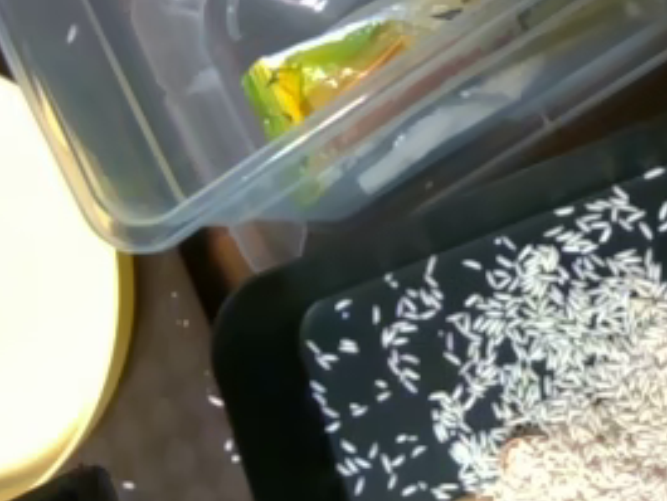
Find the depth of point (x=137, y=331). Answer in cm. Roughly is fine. 35 cm
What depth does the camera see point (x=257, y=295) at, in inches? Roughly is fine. 12 in
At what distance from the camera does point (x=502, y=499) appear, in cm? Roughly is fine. 27 cm
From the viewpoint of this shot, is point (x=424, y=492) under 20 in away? Yes
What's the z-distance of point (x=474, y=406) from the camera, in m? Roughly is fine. 0.28 m
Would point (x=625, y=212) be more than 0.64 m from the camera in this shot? No
